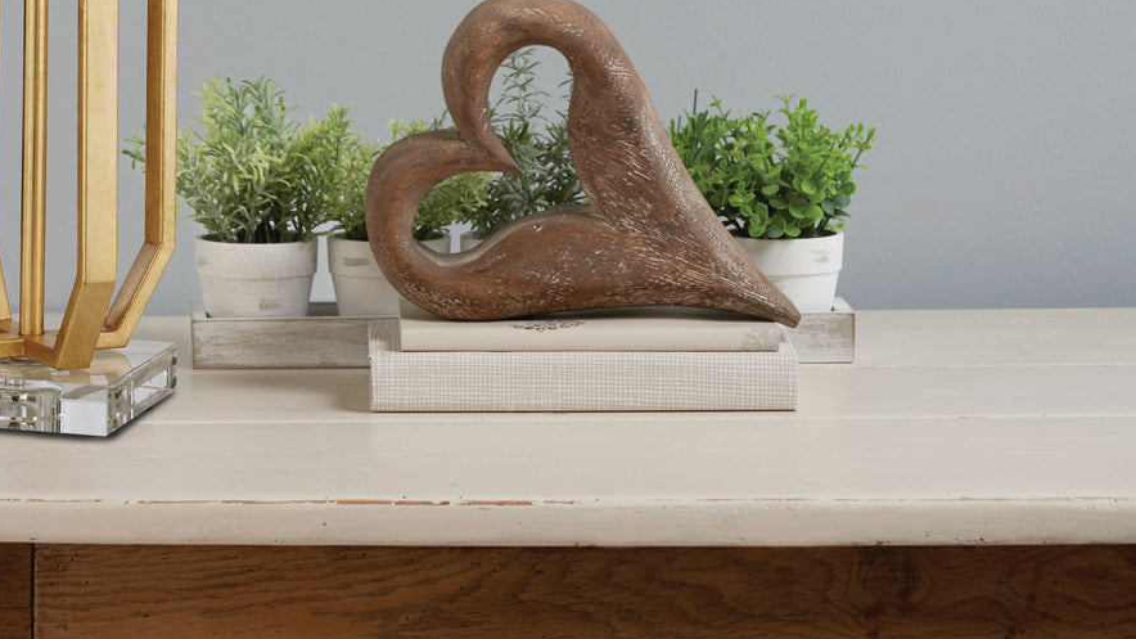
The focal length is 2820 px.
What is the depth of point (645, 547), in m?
1.373
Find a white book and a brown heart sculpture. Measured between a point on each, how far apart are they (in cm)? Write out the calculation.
White book: at (575, 381), depth ≈ 149.8 cm
Brown heart sculpture: at (562, 243), depth ≈ 150.9 cm
Difference in the image plane ≈ 7.1 cm
Depth difference = 150.9 − 149.8 = 1.1 cm
Straight-line distance = √(difference in the image plane² + depth difference²) = √(7.1² + 1.1²) = 7.2 cm
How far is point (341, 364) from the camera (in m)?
1.583
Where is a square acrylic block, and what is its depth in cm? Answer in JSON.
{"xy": [27, 390], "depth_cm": 145.2}
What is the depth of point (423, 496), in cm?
135.8
